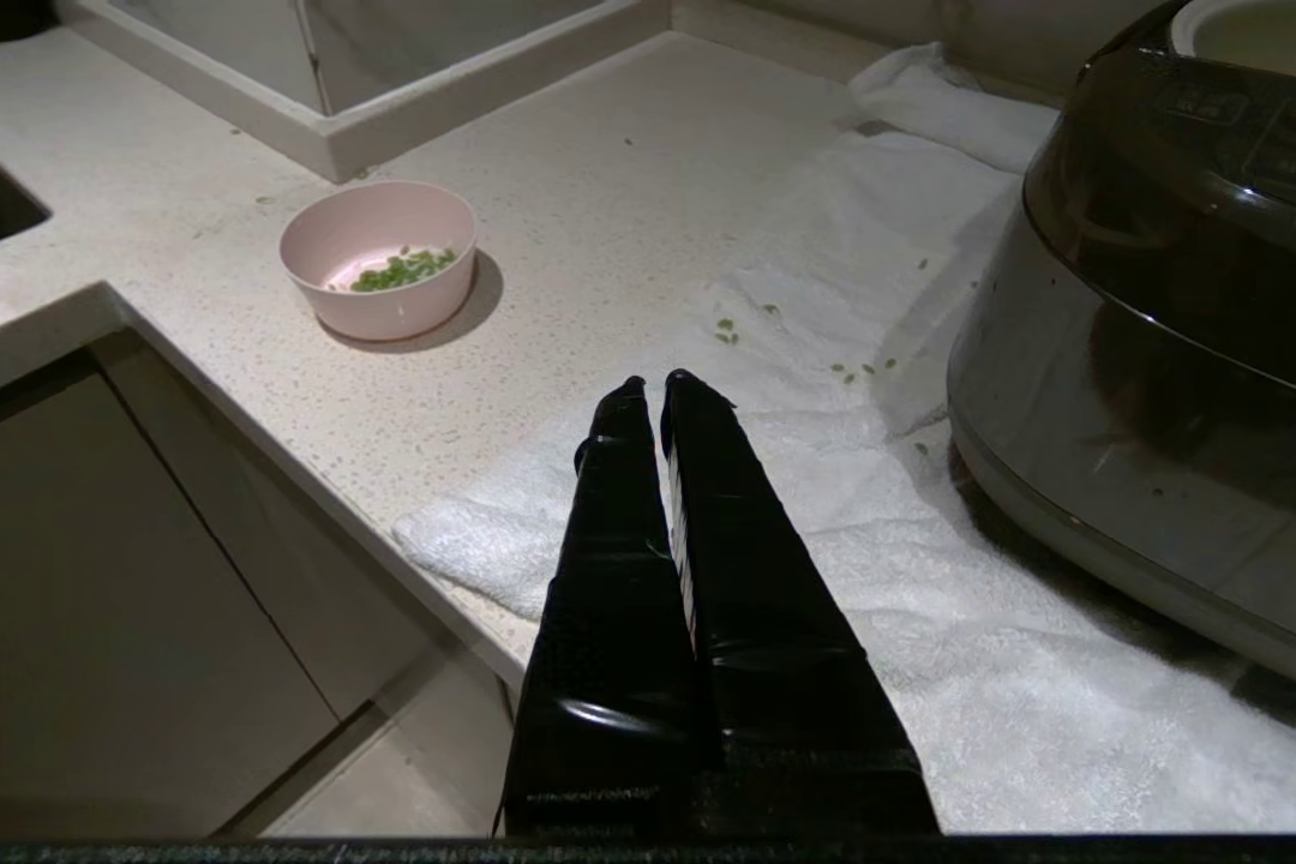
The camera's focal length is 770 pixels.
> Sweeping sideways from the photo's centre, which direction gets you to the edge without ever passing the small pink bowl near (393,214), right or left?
Right.
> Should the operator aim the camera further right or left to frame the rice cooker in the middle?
Right.
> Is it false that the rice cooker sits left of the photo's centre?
Yes.
